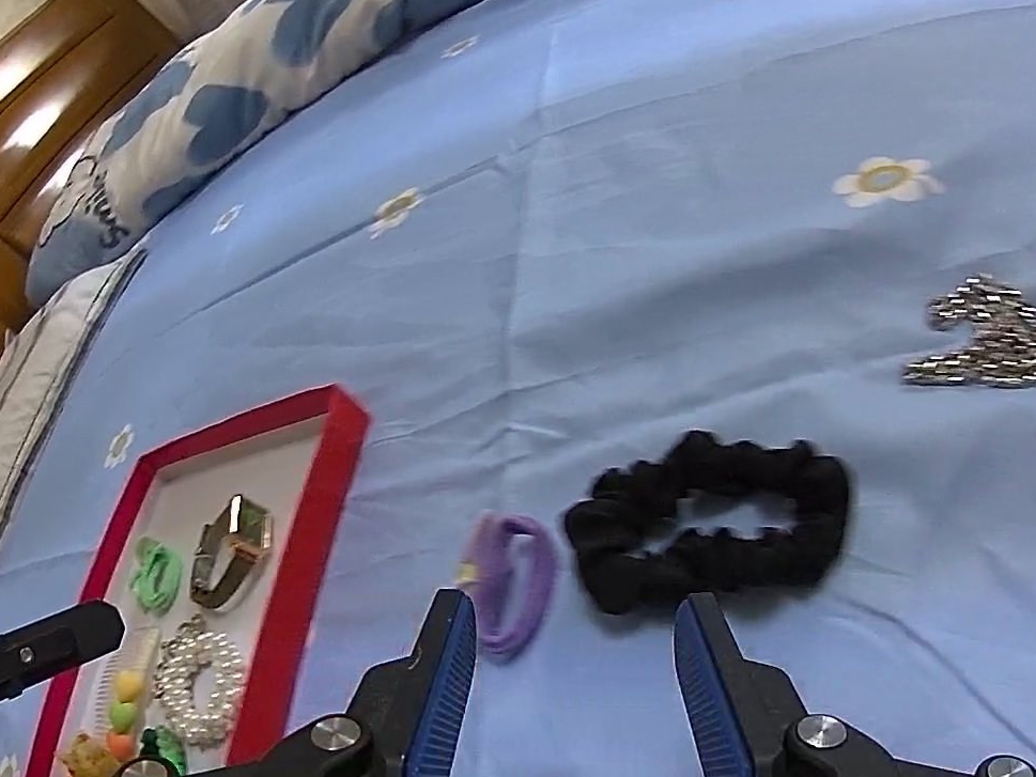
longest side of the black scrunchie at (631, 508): 88 mm
